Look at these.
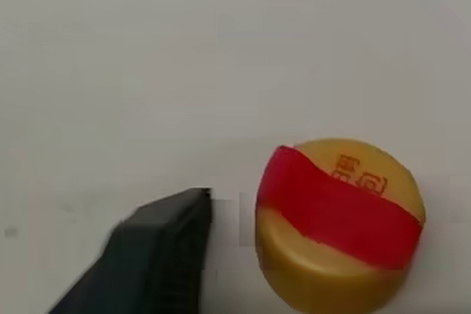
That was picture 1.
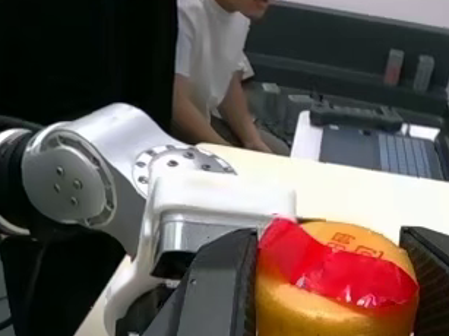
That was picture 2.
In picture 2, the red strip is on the right.
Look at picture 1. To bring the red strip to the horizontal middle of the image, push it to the left.
